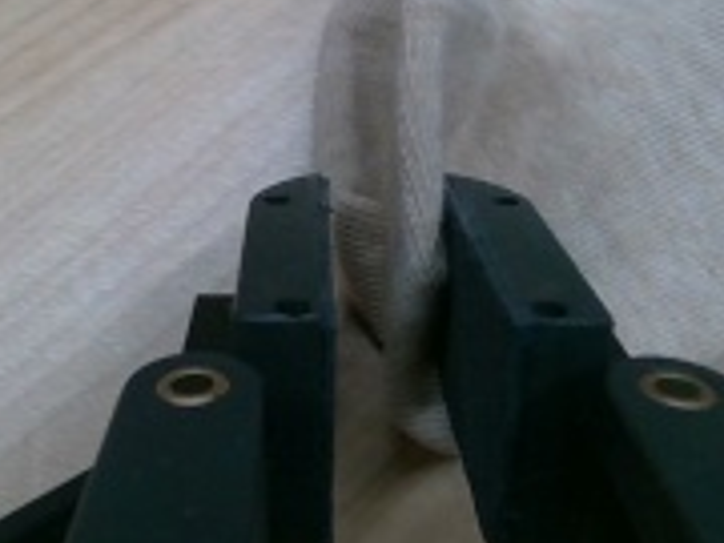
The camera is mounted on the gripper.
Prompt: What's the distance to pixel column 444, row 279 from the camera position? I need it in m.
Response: around 0.095 m

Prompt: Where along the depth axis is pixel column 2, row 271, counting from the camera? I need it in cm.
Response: around 11.5 cm

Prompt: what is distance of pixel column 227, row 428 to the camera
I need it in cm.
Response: around 6.5 cm

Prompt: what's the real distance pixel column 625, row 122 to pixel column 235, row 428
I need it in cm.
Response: around 6.8 cm

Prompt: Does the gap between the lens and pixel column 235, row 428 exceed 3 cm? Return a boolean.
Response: true

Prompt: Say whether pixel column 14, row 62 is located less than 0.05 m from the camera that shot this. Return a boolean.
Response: false

